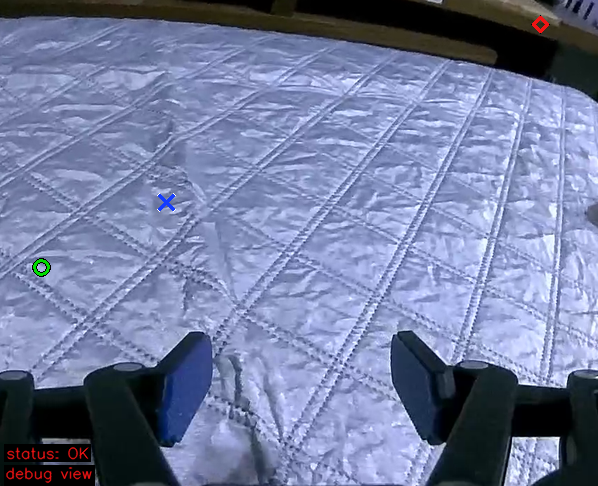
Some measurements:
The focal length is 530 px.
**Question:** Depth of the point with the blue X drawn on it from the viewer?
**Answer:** 10.7 inches

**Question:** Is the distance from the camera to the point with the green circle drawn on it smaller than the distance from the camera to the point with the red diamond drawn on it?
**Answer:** yes

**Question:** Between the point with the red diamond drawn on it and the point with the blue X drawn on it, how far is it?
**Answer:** 44.5 inches

